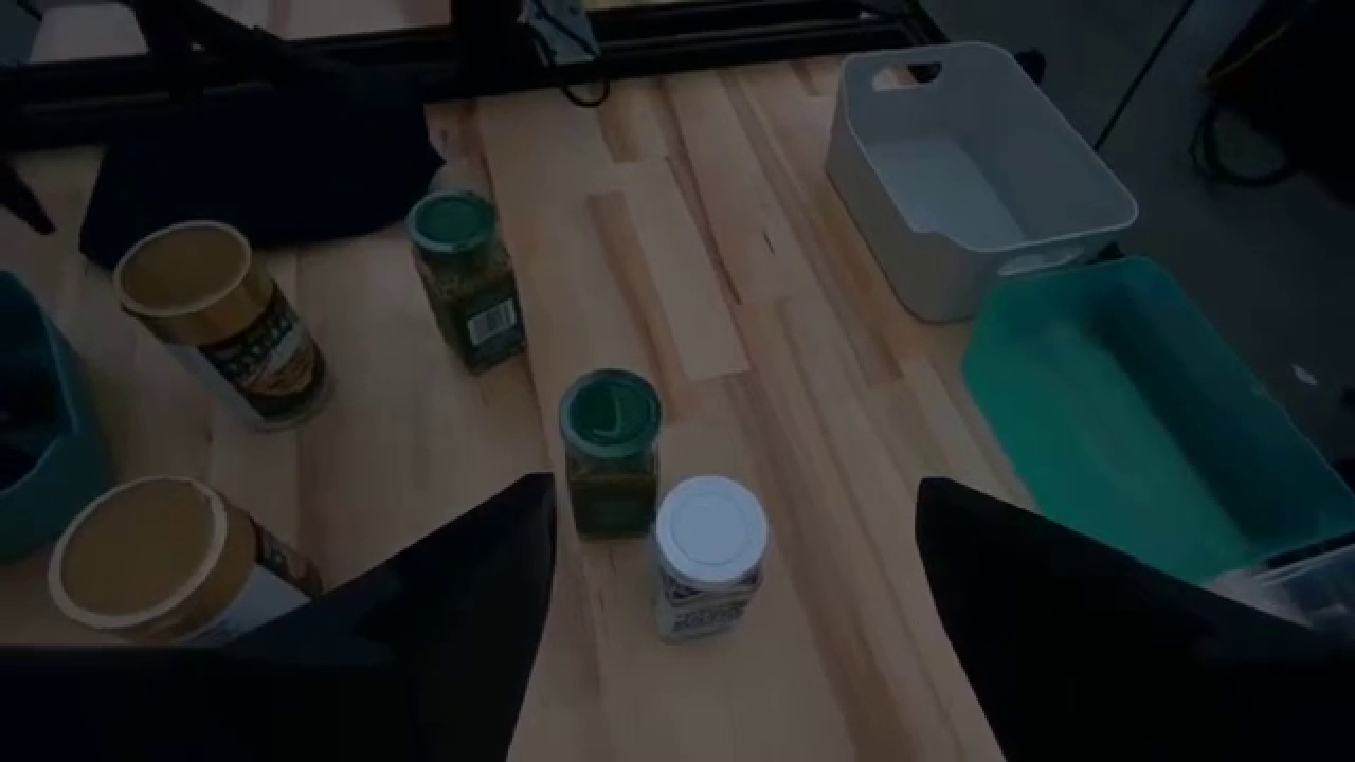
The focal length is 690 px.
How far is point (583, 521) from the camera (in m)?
0.358
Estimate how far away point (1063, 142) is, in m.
0.478
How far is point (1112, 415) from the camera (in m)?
0.446
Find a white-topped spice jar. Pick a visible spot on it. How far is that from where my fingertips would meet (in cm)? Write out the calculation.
Where the fingertips would meet: pixel (748, 501), depth ≈ 10.9 cm
White-topped spice jar: pixel (712, 519), depth ≈ 27.6 cm
Forward = object depth - fingertip depth = 27.6 - 10.9 = 16.7 cm
Right of the fingertips ≈ 0.2 cm
Down from the fingertips ≈ 3.6 cm
Distance = √(forward² + right² + down²) = √(16.7² + 0.2² + 3.6²) = 17.1 cm
